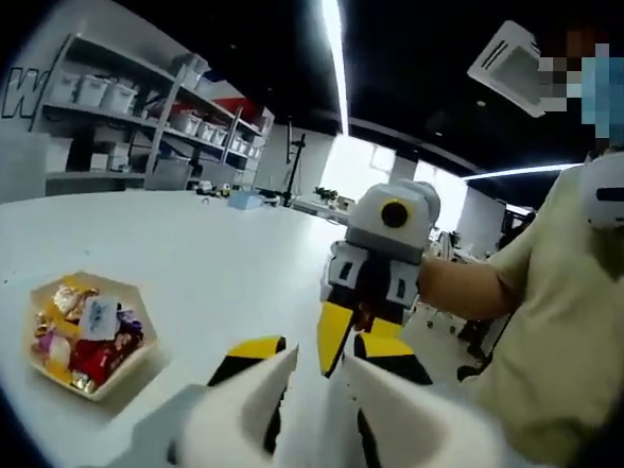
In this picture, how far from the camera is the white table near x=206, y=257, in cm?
49.5 cm
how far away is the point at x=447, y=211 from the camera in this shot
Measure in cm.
503.0 cm
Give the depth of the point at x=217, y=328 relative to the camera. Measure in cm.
28.0 cm
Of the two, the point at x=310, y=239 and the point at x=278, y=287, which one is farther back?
the point at x=310, y=239
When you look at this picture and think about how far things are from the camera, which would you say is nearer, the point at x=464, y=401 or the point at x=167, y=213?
the point at x=464, y=401
